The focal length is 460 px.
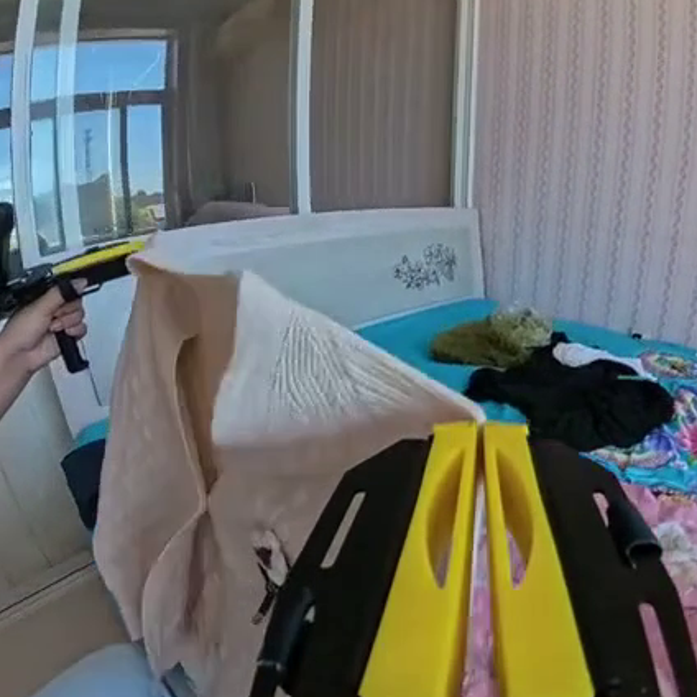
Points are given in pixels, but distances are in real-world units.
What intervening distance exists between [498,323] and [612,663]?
1.689 m

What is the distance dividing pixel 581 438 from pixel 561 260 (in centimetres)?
124.0

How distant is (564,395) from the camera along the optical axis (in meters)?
1.212

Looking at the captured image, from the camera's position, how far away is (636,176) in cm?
162.0

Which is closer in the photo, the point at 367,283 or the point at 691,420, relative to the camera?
the point at 691,420

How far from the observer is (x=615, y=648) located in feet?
0.164

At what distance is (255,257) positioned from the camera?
1.625 m

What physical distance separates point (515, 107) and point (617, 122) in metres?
0.492

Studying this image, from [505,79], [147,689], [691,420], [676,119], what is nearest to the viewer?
[147,689]

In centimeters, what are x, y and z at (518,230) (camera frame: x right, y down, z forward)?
(79.6, -59.4, 212.3)

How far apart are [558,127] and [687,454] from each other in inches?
61.36

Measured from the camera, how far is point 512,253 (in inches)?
86.12

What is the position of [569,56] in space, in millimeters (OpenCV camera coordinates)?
(857, -1321, 1670)

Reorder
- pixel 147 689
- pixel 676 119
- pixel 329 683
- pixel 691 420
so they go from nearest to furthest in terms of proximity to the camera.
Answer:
pixel 329 683
pixel 147 689
pixel 691 420
pixel 676 119

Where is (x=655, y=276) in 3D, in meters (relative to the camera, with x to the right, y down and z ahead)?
(1.273, -0.354, 1.670)

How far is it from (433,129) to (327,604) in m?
2.410

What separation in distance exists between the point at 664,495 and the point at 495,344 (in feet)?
2.894

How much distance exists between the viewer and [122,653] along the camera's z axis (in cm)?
63.8

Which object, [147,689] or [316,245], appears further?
[316,245]

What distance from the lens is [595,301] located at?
1909mm

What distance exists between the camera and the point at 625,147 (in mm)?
1619

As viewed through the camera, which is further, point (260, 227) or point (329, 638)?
point (260, 227)

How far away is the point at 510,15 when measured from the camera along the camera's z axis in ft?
5.936
